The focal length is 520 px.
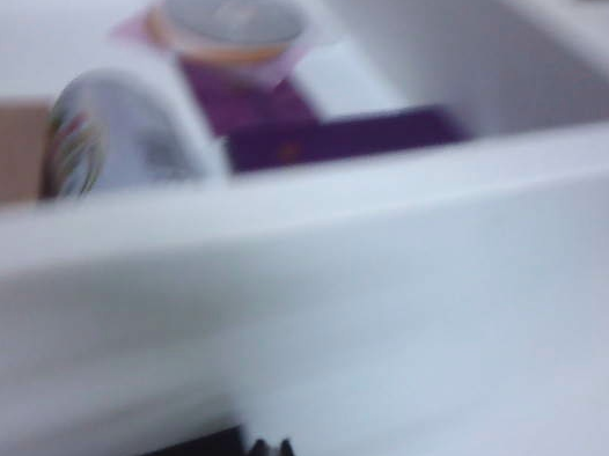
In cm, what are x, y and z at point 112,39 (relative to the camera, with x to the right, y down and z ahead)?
(-14.5, -14.3, 41.2)

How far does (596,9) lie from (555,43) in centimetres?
38.1

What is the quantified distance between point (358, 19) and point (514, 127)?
205mm

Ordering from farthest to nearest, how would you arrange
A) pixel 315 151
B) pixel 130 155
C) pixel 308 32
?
1. pixel 308 32
2. pixel 315 151
3. pixel 130 155

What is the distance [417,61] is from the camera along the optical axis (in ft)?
1.23

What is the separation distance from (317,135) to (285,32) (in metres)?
0.17

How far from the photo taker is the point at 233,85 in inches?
15.47

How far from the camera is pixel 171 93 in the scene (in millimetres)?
382

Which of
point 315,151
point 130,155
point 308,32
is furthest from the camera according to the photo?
point 308,32

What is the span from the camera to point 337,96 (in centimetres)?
40.1

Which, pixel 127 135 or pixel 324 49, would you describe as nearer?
pixel 127 135

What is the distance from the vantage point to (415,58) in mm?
378

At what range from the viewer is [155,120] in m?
0.26

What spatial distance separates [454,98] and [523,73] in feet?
0.21

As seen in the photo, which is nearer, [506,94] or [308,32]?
[506,94]

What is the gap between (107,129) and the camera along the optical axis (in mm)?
241

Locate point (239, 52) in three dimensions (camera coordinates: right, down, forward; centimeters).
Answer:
(-5.2, -14.1, 43.2)

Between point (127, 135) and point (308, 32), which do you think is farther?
point (308, 32)

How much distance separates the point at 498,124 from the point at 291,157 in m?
0.12

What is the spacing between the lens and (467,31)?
1.052ft

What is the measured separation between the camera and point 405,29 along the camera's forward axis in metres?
0.38

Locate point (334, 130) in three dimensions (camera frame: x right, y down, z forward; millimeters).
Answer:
(19, -63, 338)

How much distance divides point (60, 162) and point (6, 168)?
0.116ft
